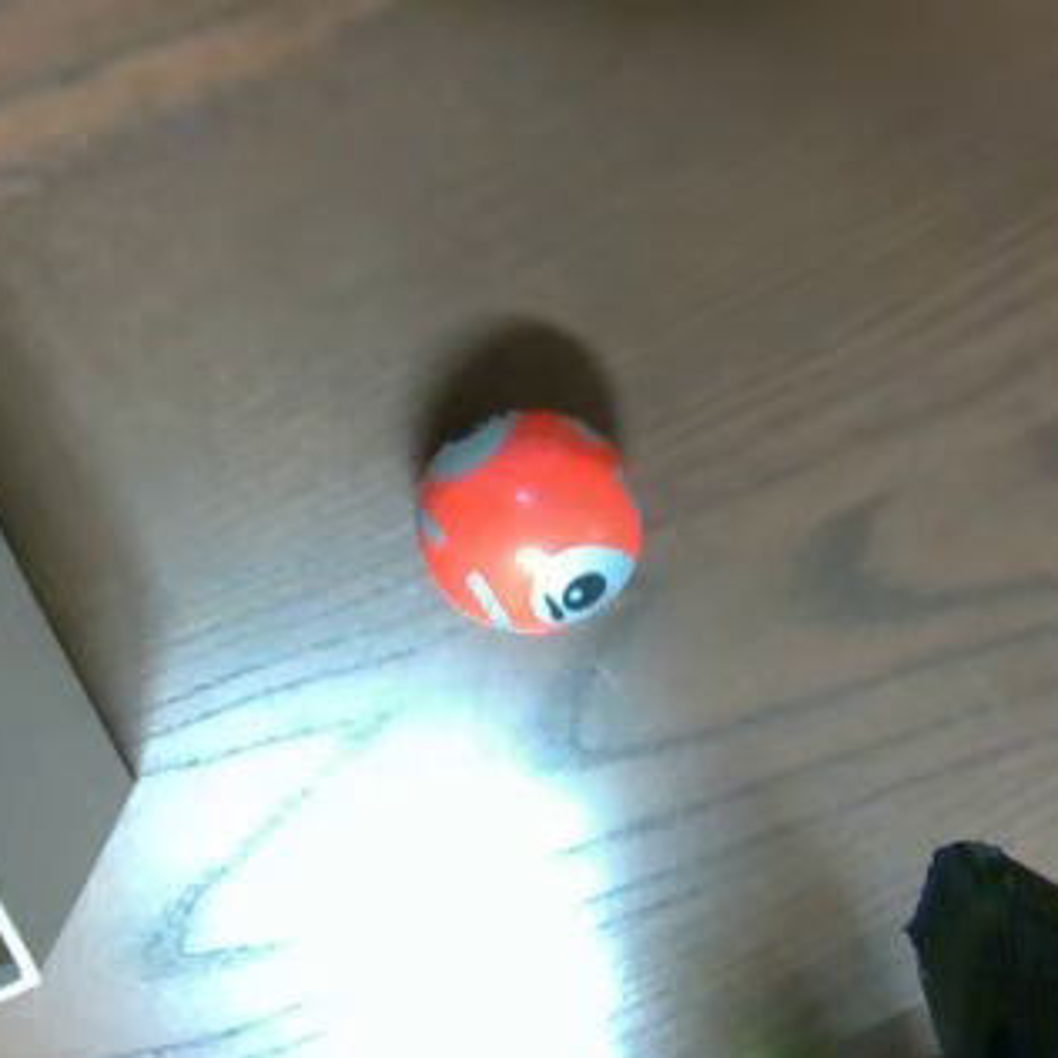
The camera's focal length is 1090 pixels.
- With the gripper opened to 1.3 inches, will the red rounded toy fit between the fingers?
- No
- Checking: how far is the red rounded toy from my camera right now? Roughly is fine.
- 11 inches
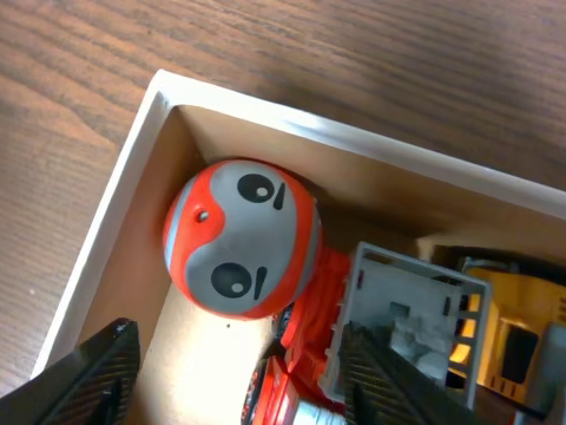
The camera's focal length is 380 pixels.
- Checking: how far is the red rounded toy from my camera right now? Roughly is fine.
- 5 inches
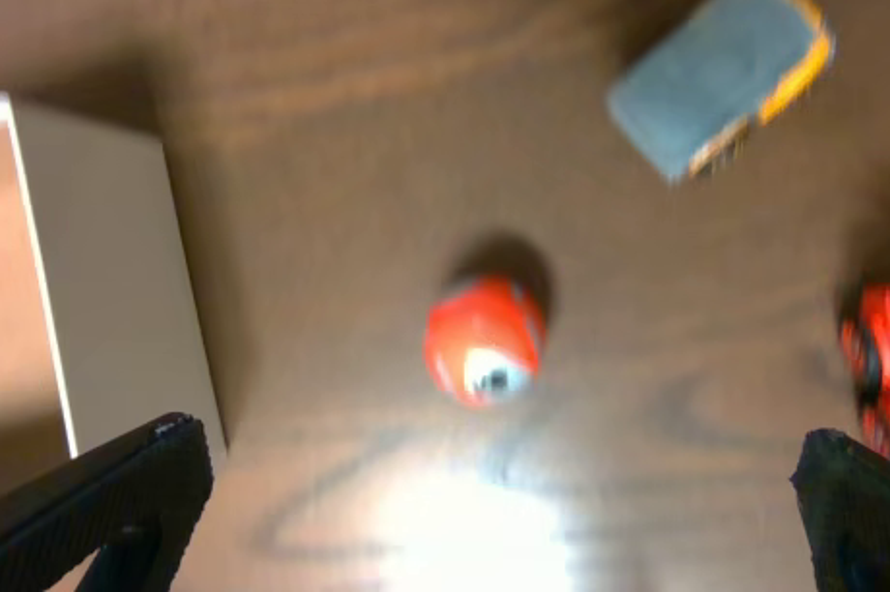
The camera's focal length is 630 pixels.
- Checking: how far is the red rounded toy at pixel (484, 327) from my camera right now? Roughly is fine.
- 11 inches
